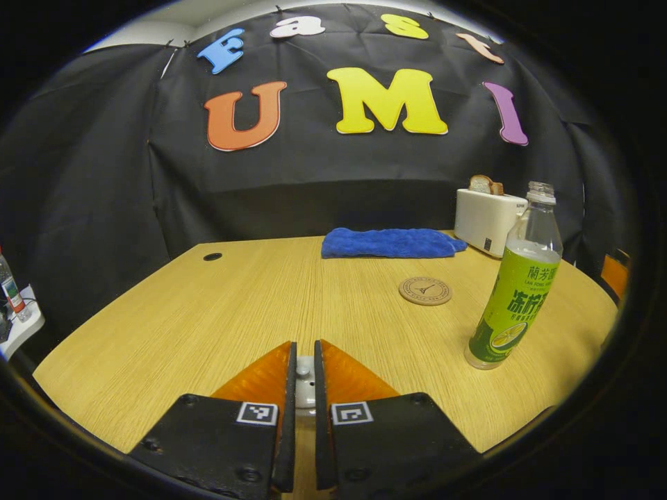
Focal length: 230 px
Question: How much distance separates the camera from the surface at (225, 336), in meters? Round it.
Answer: 0.24

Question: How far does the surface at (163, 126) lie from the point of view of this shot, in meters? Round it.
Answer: 0.55

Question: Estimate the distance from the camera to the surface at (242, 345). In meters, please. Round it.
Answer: 0.23

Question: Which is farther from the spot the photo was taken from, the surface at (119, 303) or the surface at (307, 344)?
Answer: surface at (119, 303)

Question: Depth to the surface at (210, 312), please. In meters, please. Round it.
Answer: 0.29

